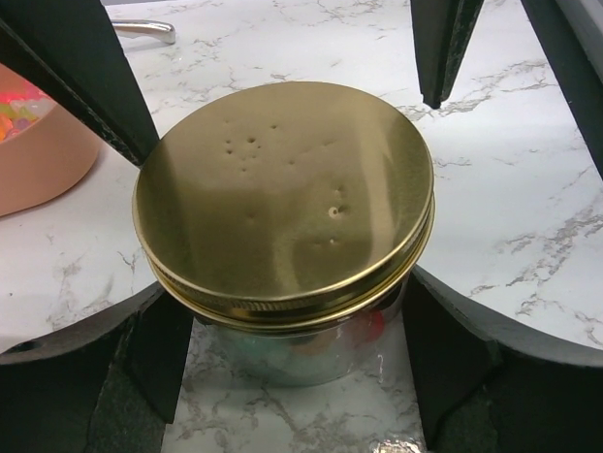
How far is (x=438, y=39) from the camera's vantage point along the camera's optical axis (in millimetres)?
96

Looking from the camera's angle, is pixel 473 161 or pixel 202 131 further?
pixel 473 161

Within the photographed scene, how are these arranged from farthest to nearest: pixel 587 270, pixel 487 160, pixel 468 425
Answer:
1. pixel 487 160
2. pixel 587 270
3. pixel 468 425

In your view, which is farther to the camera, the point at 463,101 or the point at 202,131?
the point at 463,101

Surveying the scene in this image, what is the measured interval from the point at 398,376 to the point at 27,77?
136 millimetres

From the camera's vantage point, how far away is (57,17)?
8.7 cm

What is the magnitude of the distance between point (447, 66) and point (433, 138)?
0.11 metres

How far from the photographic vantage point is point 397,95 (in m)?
0.23

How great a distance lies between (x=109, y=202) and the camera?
0.20 metres

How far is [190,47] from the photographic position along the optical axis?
0.31 m

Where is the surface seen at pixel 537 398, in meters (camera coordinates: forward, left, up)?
(0.063, -0.040, -0.029)

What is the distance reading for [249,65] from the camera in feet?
0.90

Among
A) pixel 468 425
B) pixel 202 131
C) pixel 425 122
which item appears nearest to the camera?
pixel 468 425

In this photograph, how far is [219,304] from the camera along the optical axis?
8.5cm

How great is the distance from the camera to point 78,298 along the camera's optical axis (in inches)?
6.60

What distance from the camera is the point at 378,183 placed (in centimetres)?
9.6

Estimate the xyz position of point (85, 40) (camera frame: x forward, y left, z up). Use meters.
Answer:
(0.096, 0.055, 0.047)

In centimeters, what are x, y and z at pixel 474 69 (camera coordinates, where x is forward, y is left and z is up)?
(23.9, -11.0, 10.0)

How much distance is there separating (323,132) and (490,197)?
0.10 m

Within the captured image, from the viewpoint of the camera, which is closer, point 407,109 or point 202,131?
point 202,131

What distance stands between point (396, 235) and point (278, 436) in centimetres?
8.2

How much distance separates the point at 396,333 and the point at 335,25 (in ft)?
0.82
